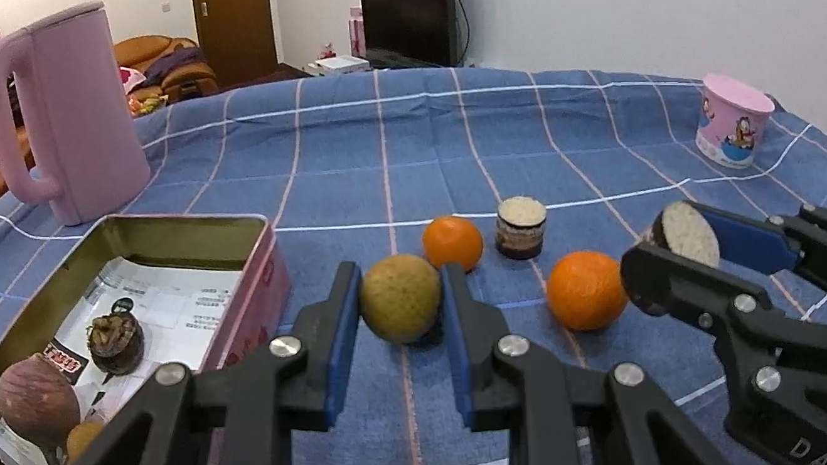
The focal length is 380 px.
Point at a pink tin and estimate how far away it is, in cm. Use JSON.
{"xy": [260, 250], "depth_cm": 19.3}
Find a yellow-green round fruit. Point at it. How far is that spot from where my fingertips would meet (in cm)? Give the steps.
Where the fingertips would meet: at (399, 276), depth: about 13.1 cm
Yellow-green round fruit: at (400, 297), depth: about 10.6 cm
Forward = object depth - fingertip depth = 10.6 - 13.1 = -2.5 cm
Right of the fingertips: about 0.0 cm
Down from the fingertips: about 0.0 cm
Straight-line distance = sqrt(forward^2 + right^2 + down^2) = sqrt((-2.5)^2 + 0.0^2 + 0.0^2) = 2.5 cm
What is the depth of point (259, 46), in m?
4.04
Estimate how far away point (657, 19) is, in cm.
91.0
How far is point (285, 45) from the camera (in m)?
4.10
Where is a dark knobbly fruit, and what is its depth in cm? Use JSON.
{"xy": [116, 341], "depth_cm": 15.6}
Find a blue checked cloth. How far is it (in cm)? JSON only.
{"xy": [411, 150], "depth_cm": 38.4}
